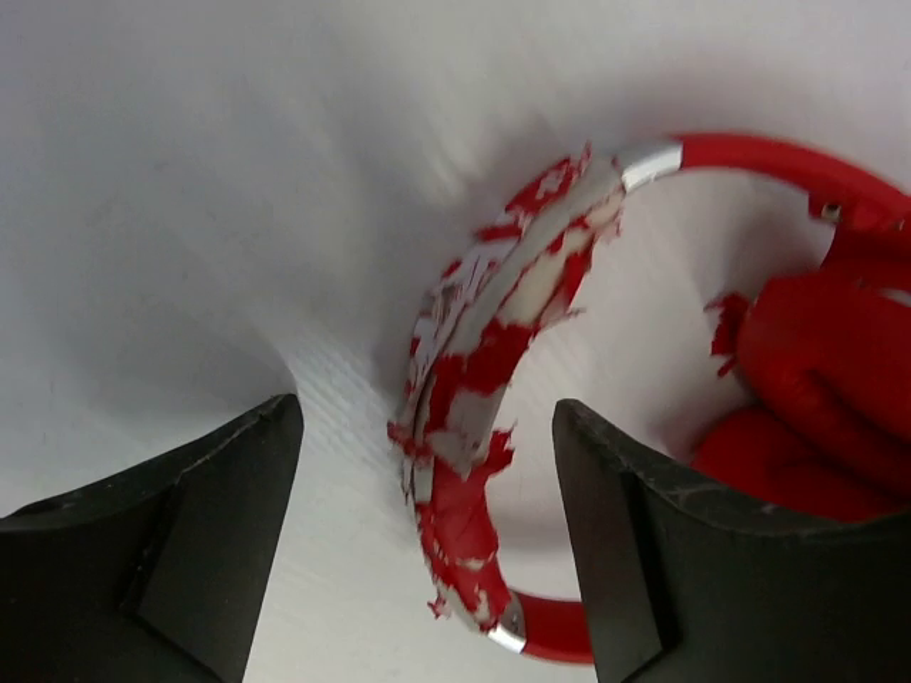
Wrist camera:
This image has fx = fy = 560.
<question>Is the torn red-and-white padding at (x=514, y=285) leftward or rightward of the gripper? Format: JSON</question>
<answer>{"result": "right"}</answer>
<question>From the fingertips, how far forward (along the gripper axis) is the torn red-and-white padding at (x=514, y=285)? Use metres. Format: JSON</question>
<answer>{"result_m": 0.006}</answer>
